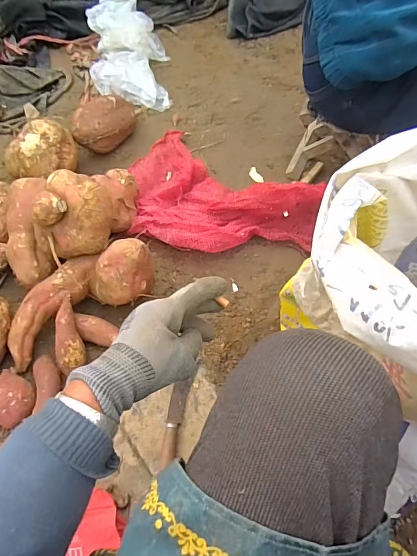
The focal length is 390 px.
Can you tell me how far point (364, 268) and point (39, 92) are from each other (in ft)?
4.358

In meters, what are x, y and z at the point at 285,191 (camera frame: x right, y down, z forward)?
(0.152, -0.169, 0.793)

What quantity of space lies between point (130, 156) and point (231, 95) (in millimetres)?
407

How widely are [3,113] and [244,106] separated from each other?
2.406ft

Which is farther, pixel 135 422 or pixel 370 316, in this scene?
pixel 135 422

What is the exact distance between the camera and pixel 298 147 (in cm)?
106.9

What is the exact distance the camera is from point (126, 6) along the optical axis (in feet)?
4.344

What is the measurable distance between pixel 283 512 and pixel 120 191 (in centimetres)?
80.3

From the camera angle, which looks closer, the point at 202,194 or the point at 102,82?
the point at 202,194

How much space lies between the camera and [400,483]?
54.1 centimetres

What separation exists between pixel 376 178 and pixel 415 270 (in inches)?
7.66

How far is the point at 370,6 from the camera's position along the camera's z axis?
613mm

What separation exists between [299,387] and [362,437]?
47mm

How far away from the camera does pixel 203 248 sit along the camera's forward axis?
868 mm

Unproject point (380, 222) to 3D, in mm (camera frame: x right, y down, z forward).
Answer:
(191, -61, 441)

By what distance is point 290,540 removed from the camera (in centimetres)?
22.5

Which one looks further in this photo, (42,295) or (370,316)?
(42,295)

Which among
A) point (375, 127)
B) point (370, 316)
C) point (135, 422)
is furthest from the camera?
point (375, 127)

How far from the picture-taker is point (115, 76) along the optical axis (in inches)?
48.68

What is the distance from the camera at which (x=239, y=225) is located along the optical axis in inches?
35.99

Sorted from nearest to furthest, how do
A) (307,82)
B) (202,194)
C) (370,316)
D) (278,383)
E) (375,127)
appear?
(278,383) → (370,316) → (375,127) → (307,82) → (202,194)

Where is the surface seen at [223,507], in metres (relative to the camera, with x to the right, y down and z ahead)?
(0.009, 0.142, 0.235)

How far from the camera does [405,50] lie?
600 mm
